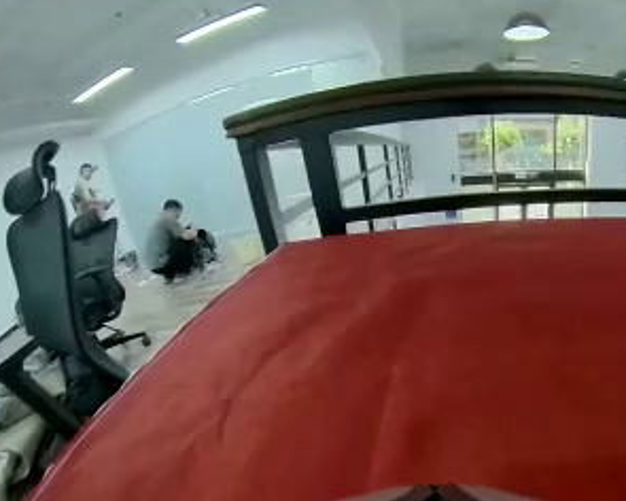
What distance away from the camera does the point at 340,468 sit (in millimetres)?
142

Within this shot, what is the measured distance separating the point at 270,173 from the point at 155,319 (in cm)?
282.3

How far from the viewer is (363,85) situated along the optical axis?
1.983 ft

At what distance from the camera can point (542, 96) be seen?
50.4cm

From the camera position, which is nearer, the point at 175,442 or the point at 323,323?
the point at 175,442

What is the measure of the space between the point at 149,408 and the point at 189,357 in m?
0.069

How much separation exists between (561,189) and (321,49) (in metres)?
5.295

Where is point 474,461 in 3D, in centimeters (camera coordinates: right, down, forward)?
(7.3, 10.2, 11.9)

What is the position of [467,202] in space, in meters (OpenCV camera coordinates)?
(0.315, -0.112, 0.629)

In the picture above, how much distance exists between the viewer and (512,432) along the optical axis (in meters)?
0.126

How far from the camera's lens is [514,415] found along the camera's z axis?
0.136 m

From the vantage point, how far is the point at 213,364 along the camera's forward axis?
27.9 centimetres

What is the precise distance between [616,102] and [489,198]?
1.113 ft

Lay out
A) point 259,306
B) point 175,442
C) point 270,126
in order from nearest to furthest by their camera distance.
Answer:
point 175,442 → point 259,306 → point 270,126

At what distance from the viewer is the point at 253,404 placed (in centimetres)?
21.2

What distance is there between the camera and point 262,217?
771 millimetres

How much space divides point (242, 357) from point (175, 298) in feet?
11.519

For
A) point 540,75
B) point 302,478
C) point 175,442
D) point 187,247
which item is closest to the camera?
point 302,478

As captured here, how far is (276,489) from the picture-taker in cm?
14.0

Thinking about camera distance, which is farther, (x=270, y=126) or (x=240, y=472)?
(x=270, y=126)

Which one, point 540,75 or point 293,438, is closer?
point 293,438

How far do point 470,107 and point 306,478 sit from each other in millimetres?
646

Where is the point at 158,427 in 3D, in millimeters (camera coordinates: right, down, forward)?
(-119, 118, 213)
